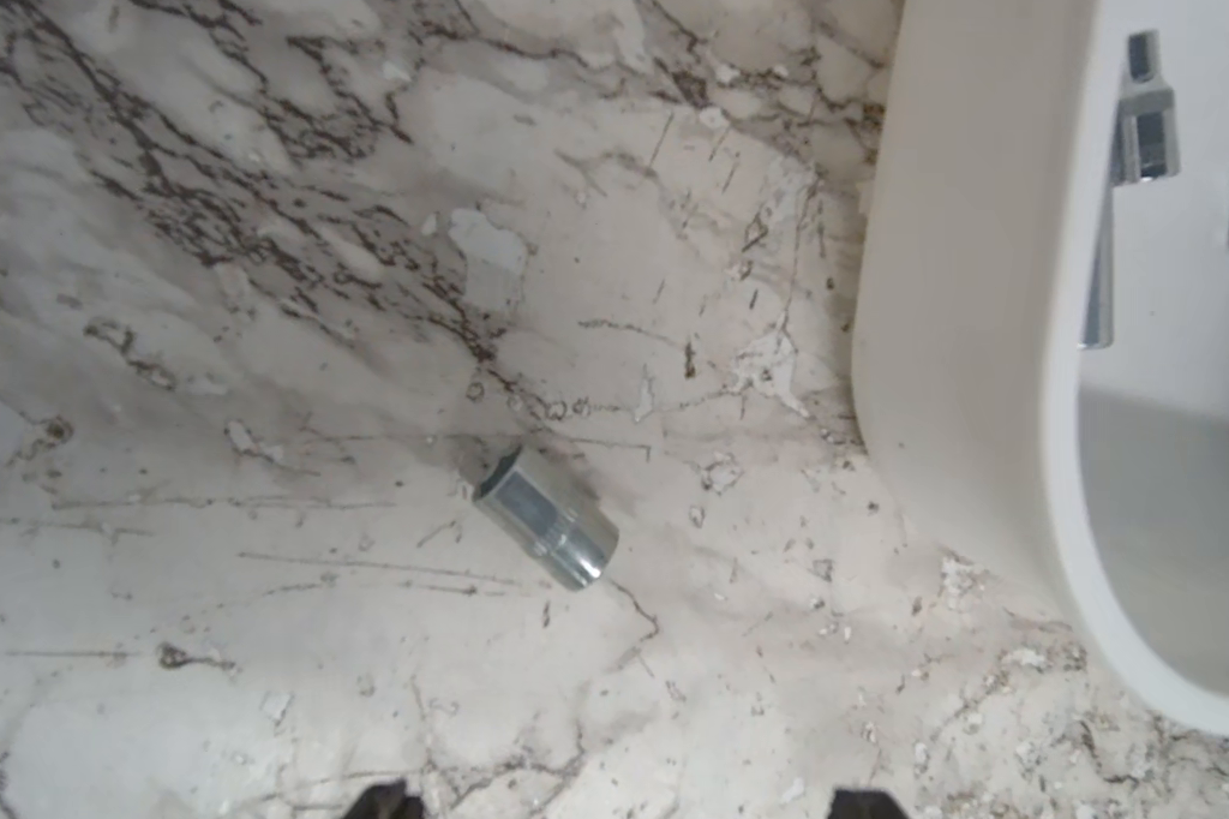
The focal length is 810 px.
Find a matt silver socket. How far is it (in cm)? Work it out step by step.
Pixel: (543, 507)
Edges: (497, 465), (604, 565)
Size in the image = √((604 − 497)² + (565 − 465)²) = 146 px
Physical size ≈ 2.6 cm
Depth = focal length × physical size / size in the image = 810 × 2.6 / 146 = 14.4 cm
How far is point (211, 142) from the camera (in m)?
0.129
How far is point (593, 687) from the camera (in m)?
0.158
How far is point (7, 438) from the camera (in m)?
0.124
